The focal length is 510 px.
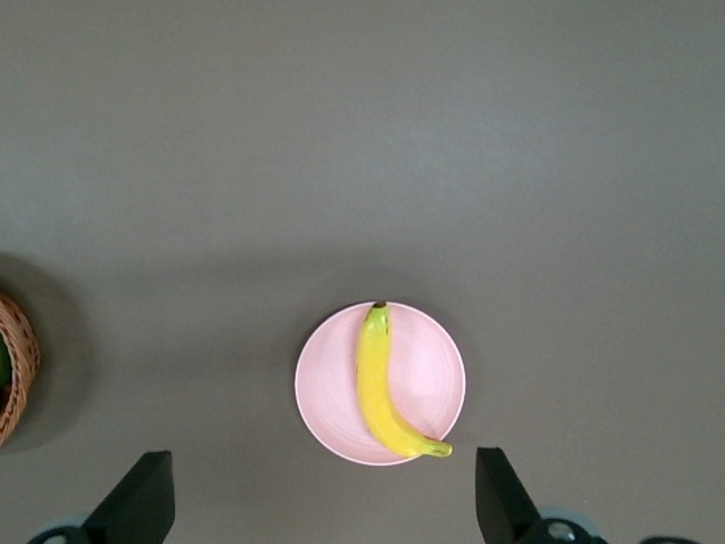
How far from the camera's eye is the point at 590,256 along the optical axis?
1.957ft

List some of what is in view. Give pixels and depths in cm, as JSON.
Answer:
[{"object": "banana", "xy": [382, 381], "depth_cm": 59.5}]

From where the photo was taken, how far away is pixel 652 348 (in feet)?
2.005

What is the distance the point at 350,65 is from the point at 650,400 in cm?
53.0

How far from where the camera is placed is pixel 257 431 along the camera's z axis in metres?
0.627

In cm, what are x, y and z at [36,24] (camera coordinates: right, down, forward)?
(-36.4, -27.6, 56.3)

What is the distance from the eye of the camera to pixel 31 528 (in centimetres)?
64.4

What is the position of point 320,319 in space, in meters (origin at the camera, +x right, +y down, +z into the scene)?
(-0.050, 0.056, 0.608)

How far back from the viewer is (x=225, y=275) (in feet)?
1.970

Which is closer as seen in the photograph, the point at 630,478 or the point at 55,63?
the point at 55,63

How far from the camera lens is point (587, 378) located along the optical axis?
61.7 centimetres

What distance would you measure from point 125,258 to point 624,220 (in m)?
0.583

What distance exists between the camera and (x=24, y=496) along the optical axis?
63.9 cm

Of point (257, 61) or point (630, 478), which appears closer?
point (257, 61)

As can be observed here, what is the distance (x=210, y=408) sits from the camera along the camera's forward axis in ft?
2.042

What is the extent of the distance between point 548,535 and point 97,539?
96mm

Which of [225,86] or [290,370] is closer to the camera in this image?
[225,86]

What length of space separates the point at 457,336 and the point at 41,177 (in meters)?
0.519
